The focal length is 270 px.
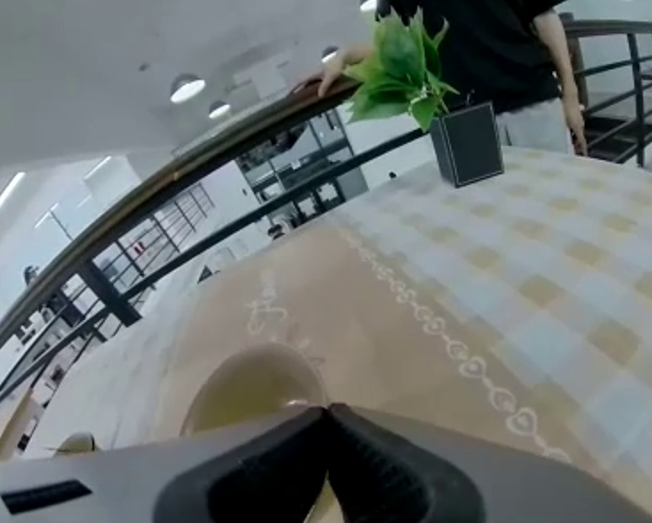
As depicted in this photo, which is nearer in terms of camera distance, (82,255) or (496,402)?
(496,402)

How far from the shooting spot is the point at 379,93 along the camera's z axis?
1.011 feet

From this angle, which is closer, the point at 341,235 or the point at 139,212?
the point at 341,235

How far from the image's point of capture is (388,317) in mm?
249

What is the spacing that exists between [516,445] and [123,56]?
467.8 centimetres

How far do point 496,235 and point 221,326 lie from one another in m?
0.379

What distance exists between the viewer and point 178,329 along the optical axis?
419 millimetres

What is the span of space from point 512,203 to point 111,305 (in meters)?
1.068

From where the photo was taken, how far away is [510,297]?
0.665 ft

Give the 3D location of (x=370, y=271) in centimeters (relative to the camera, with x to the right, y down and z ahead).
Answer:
(5.4, 1.2, 32.3)

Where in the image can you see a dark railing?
[107, 283]

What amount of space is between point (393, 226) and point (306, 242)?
162 mm

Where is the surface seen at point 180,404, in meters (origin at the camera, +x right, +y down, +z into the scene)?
(-0.169, 0.165, 0.264)

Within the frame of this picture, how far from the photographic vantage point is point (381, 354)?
0.709ft

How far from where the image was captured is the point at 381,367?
0.206 meters

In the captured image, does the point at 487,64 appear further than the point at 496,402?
Yes

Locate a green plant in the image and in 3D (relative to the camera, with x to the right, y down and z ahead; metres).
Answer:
[402, 75], at (0.096, -0.235, 0.293)

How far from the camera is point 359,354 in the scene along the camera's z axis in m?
0.226

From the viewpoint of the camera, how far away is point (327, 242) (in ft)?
1.443
